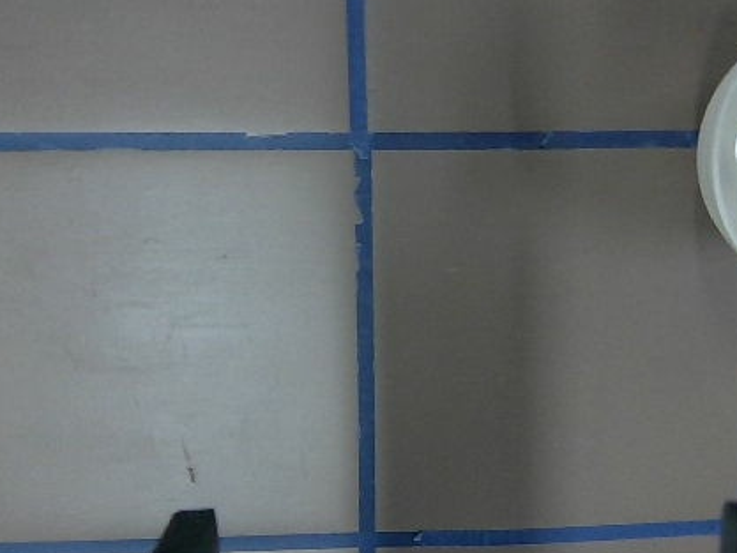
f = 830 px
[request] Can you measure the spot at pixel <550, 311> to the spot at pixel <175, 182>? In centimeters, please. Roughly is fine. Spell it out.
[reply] Twenty-three centimetres
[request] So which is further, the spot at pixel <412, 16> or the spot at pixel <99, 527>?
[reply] The spot at pixel <99, 527>
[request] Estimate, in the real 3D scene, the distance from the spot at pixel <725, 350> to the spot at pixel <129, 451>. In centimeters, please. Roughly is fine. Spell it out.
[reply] Thirty-six centimetres
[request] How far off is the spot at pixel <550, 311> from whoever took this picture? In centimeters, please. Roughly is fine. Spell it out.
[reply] Forty-nine centimetres
